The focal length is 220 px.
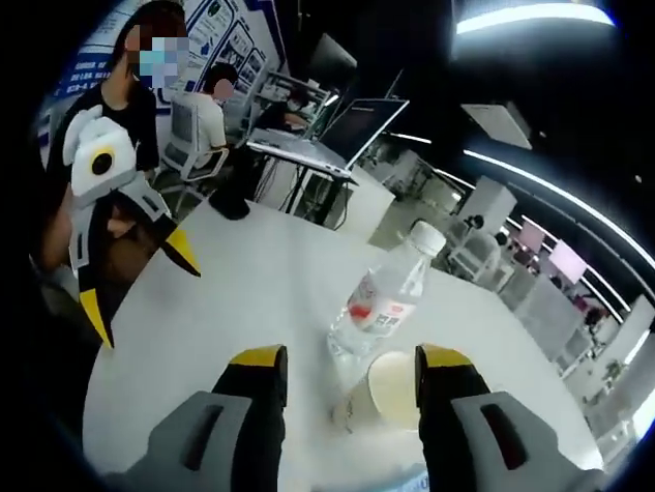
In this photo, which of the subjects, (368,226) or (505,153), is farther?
(505,153)

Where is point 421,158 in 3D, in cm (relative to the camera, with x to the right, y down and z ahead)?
(216.6, -206.6, 453.4)

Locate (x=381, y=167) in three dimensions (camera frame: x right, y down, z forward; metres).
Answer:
(0.672, -1.010, 2.622)

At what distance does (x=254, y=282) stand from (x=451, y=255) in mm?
2919

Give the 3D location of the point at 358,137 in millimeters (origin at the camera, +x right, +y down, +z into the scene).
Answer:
(76, -285, 521)

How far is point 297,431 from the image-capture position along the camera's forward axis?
0.14 meters

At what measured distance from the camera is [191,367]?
14.9 cm

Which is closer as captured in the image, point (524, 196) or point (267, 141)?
point (267, 141)

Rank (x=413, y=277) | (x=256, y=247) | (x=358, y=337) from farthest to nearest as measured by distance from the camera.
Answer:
(x=256, y=247)
(x=358, y=337)
(x=413, y=277)

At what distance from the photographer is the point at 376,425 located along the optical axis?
0.11 m

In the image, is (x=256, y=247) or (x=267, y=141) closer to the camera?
(x=256, y=247)

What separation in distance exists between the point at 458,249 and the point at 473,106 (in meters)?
2.17

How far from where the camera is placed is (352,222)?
200.5 cm

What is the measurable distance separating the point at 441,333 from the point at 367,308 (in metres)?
0.28

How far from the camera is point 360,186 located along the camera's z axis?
185.6 cm

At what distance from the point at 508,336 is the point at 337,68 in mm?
1676

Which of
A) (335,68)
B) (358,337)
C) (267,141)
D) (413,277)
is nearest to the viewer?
(413,277)

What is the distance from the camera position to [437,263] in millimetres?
3084

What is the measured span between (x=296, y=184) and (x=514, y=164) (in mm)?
4411

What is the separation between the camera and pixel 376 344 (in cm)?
21.5

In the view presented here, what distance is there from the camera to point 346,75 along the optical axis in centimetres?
115.7

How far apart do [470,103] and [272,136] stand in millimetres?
3317

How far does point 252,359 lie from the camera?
0.09m
